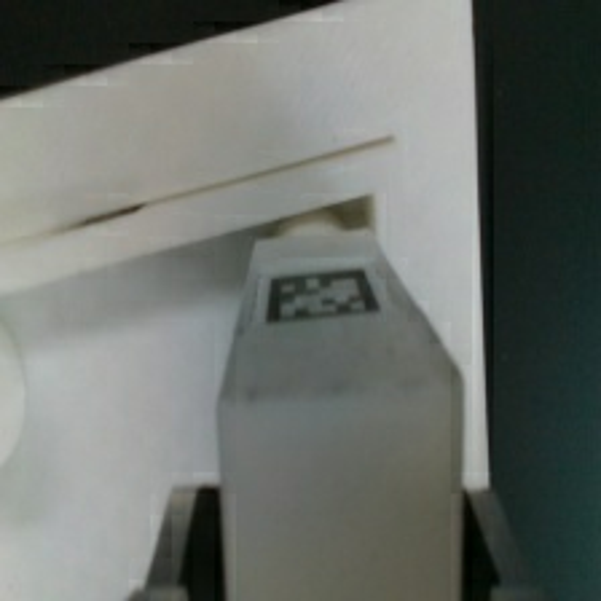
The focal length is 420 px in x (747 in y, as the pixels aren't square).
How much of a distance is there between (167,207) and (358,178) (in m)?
0.051

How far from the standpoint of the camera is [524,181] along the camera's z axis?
138 mm

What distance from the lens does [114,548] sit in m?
0.158

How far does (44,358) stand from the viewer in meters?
0.148

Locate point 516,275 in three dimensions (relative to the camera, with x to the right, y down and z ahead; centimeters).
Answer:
(7.1, -0.4, 14.2)

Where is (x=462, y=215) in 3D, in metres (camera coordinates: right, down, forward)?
(0.042, -0.012, 0.112)

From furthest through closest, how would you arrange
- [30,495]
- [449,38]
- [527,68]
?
[30,495], [527,68], [449,38]

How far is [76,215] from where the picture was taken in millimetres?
115

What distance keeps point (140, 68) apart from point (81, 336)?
0.213 feet

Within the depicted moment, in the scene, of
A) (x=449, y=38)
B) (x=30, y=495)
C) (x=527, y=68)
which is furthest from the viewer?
(x=30, y=495)

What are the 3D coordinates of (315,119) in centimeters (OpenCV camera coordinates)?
(0.3, -2.6, 11.0)

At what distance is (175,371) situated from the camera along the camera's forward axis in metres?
0.147

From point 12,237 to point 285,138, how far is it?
0.253ft

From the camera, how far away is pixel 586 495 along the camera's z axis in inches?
6.02

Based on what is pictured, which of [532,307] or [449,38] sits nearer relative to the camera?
[449,38]

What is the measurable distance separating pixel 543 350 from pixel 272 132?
0.103m

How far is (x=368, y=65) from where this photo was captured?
0.354 feet

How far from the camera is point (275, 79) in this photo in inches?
4.28

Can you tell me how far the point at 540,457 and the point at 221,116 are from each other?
12.7cm

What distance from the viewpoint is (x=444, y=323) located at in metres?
0.117

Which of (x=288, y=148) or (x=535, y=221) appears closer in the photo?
(x=288, y=148)

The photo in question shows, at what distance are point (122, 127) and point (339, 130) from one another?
0.057 m

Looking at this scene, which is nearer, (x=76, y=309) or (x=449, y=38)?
(x=449, y=38)
